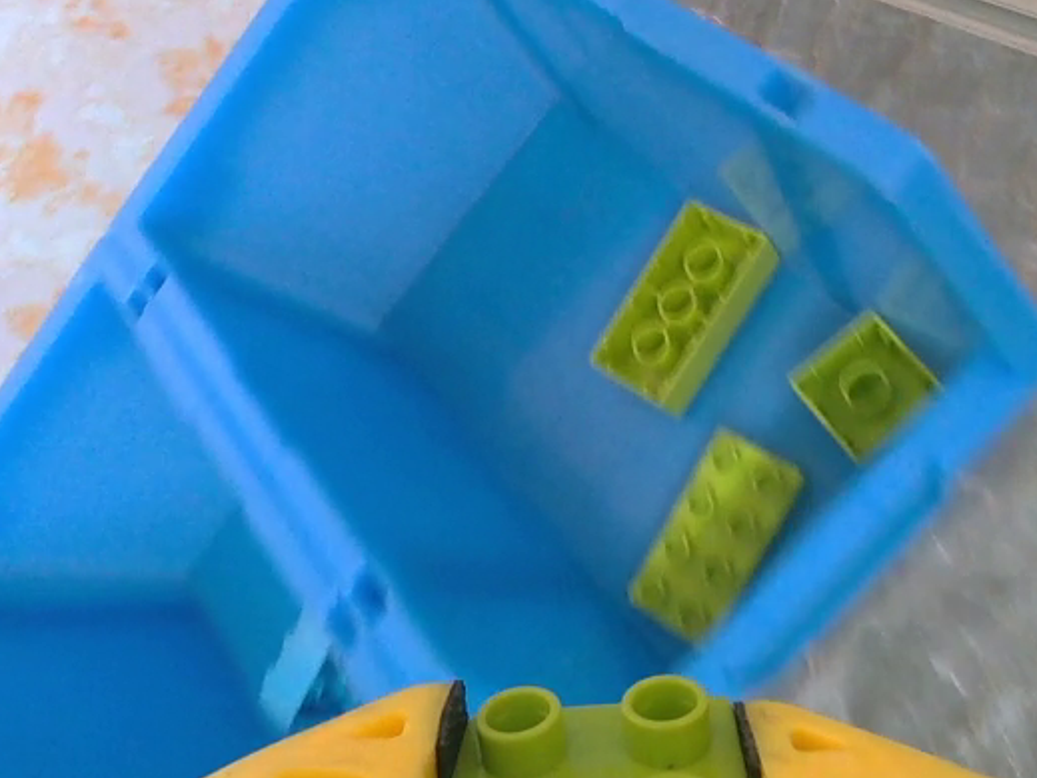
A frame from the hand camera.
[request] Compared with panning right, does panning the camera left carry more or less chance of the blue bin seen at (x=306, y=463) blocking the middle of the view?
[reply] more
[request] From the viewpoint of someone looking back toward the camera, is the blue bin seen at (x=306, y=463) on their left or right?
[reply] right
